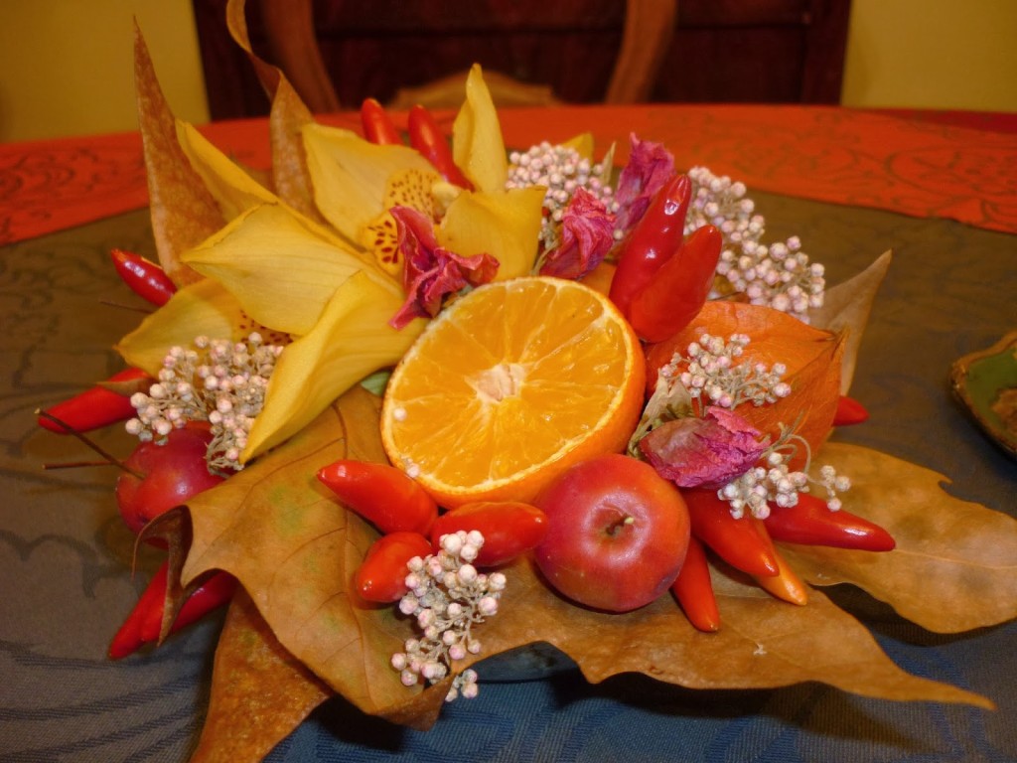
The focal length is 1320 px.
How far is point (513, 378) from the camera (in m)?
0.355
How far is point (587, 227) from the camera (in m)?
0.354
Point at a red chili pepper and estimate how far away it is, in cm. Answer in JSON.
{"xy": [651, 241], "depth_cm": 34.6}
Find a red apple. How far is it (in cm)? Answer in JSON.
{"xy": [613, 534], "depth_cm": 30.7}
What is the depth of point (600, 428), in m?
0.332
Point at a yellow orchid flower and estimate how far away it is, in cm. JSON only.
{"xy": [334, 260], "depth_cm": 35.1}
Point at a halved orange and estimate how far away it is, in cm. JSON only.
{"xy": [513, 390], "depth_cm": 35.3}
